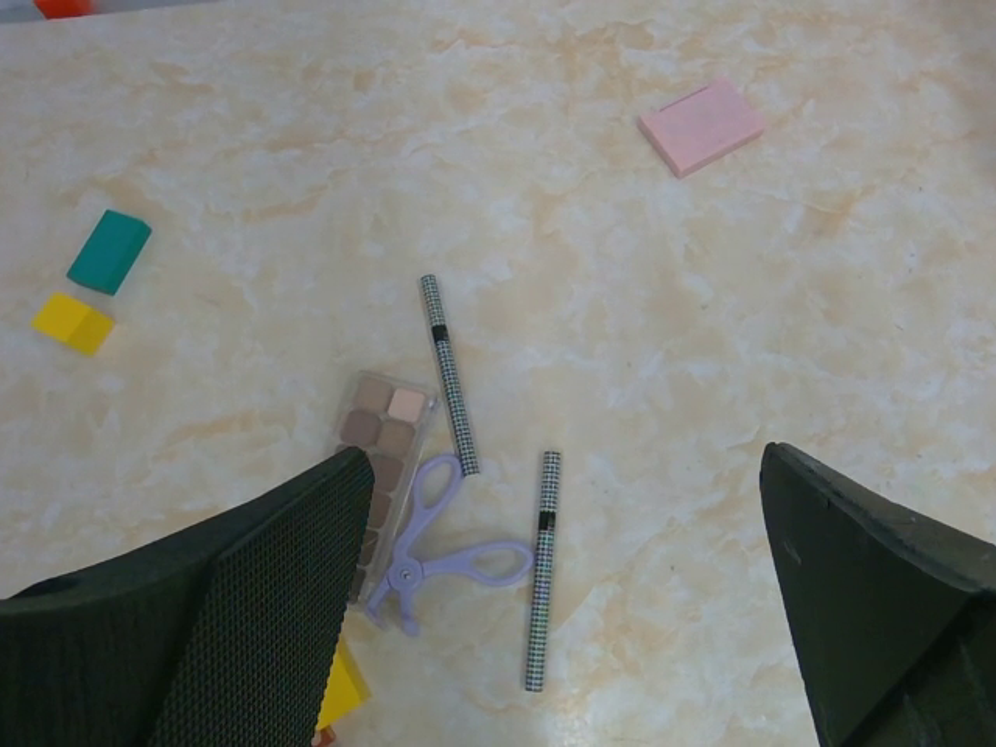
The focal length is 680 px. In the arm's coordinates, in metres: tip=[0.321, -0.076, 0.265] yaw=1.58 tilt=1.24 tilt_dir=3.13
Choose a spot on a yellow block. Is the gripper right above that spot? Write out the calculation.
Yellow block: at (66, 319)
Where the gripper would land: (545, 565)
Error right in the picture ≈ -0.279 m
Error up in the picture ≈ 0.132 m
Picture right, in the arm's axes = (cos(yaw), sin(yaw)) = (cos(1.58), sin(1.58)) = (-0.009, 1.000)
Picture up, in the arm's axes = (-sin(yaw), cos(yaw)) = (-1.000, -0.009)
Move = error right × picture right + error up × picture up = -0.279 × (-0.009, 1.000) + 0.132 × (-1.000, -0.009) = (-0.129, -0.280) m
New position = tip + move = (0.321, -0.076) + (-0.129, -0.280) = (0.192, -0.356) m
Distance to move = √((-0.129)² + (-0.280)²) = 0.308 m
Lined up (within 0.02 m)? 0.308 ≥ 0.02, so no
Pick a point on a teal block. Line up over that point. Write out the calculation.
Teal block: at (120, 234)
Where the gripper would land: (545, 565)
Error right in the picture ≈ -0.267 m
Error up in the picture ≈ 0.195 m
Picture right, in the arm's axes = (cos(yaw), sin(yaw)) = (cos(1.58), sin(1.58)) = (-0.009, 1.000)
Picture up, in the arm's axes = (-sin(yaw), cos(yaw)) = (-1.000, -0.009)
Move = error right × picture right + error up × picture up = -0.267 × (-0.009, 1.000) + 0.195 × (-1.000, -0.009) = (-0.193, -0.269) m
New position = tip + move = (0.321, -0.076) + (-0.193, -0.269) = (0.128, -0.345) m
Distance to move = √((-0.193)² + (-0.269)²) = 0.331 m
Lined up before the move (within 0.02 m)? 0.331 ≥ 0.02, so no
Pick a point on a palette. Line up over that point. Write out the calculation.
Palette: at (386, 403)
Where the gripper would land: (545, 565)
Error right in the picture ≈ -0.096 m
Error up in the picture ≈ 0.093 m
Picture right, in the arm's axes = (cos(yaw), sin(yaw)) = (cos(1.58), sin(1.58)) = (-0.009, 1.000)
Picture up, in the arm's axes = (-sin(yaw), cos(yaw)) = (-1.000, -0.009)
Move = error right × picture right + error up × picture up = -0.096 × (-0.009, 1.000) + 0.093 × (-1.000, -0.009) = (-0.092, -0.097) m
New position = tip + move = (0.321, -0.076) + (-0.092, -0.097) = (0.229, -0.173) m
Distance to move = √((-0.092)² + (-0.097)²) = 0.134 m
Lined up before the move (within 0.02 m)? 0.134 ≥ 0.02, so no
